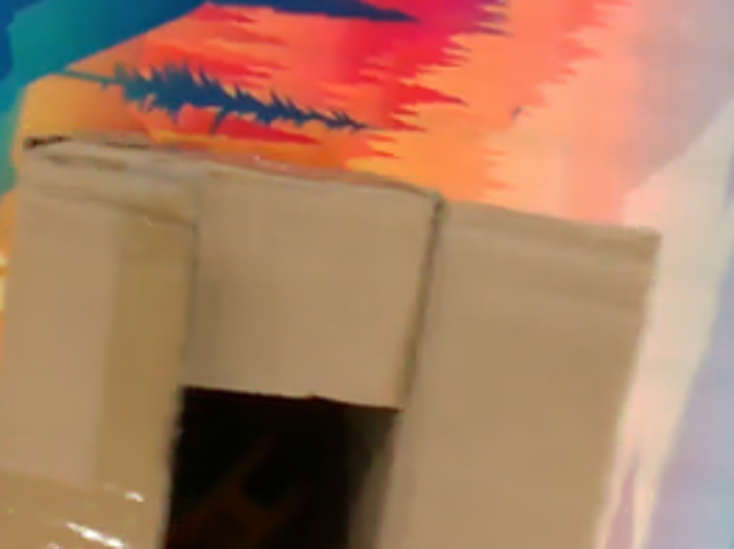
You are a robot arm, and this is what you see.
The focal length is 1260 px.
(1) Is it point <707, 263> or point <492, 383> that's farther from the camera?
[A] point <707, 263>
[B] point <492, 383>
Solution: A
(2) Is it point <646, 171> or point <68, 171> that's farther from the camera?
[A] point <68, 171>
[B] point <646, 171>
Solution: B
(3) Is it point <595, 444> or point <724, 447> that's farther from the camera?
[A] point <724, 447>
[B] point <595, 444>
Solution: A
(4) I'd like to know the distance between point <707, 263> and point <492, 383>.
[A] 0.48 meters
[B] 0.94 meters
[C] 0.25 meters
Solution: C
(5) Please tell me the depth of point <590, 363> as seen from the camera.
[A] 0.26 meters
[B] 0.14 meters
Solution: A
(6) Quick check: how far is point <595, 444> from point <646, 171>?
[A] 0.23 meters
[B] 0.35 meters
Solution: A
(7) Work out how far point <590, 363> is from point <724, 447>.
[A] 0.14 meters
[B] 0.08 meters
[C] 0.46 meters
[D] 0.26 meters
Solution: D
